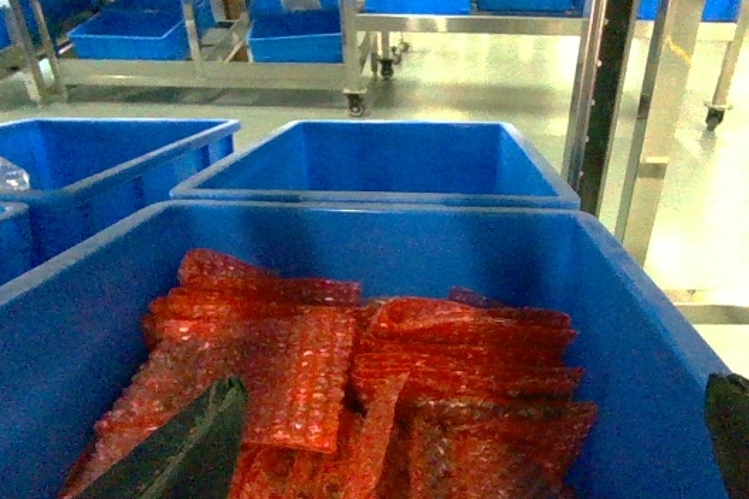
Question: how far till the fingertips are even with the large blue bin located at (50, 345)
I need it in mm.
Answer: Approximately 167 millimetres

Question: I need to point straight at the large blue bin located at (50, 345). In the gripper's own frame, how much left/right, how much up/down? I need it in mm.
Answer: Left: 214 millimetres; down: 120 millimetres

